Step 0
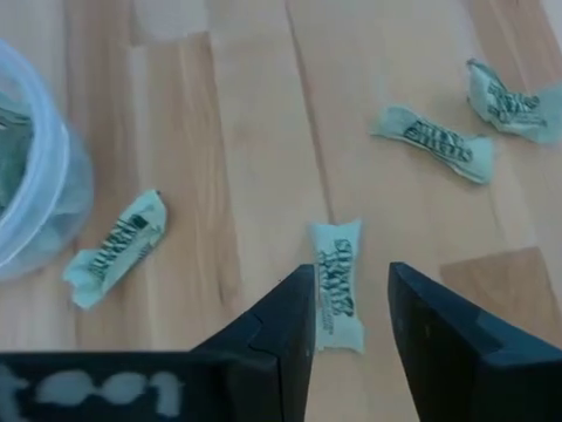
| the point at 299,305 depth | 78 mm |
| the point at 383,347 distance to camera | 158 mm |
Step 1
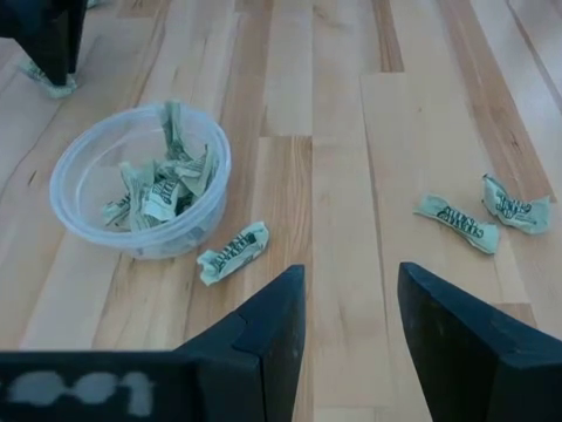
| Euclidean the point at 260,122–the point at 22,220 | 191 mm |
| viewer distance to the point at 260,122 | 329 mm |
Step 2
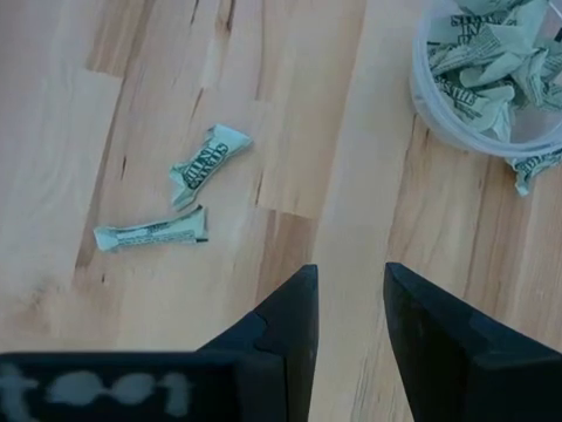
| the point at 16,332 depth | 226 mm |
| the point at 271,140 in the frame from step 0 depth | 190 mm |
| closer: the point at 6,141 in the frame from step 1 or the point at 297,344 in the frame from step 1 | the point at 297,344 in the frame from step 1 |
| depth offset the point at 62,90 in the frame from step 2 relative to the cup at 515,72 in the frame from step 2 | 54 mm |
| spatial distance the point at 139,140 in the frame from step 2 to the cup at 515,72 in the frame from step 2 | 209 mm |
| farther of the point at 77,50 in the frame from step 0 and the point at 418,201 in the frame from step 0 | the point at 77,50 in the frame from step 0 |
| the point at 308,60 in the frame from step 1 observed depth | 373 mm |
